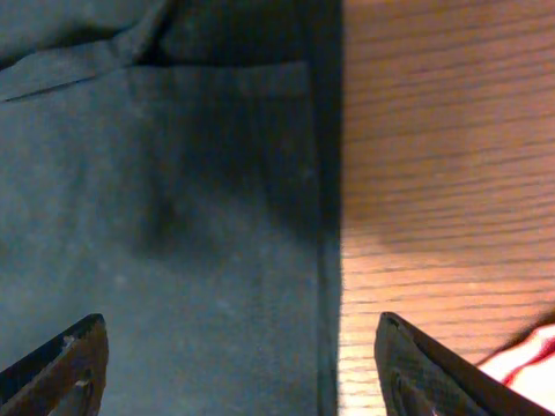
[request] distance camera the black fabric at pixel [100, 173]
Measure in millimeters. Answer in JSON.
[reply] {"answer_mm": 124}
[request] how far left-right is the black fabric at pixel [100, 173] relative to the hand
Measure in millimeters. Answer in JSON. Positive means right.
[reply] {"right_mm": -46}
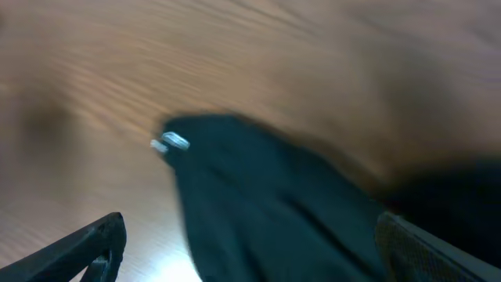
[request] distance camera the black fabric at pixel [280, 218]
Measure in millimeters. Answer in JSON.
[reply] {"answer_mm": 265}
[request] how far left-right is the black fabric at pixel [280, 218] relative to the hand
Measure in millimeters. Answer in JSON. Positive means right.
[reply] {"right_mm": 33}
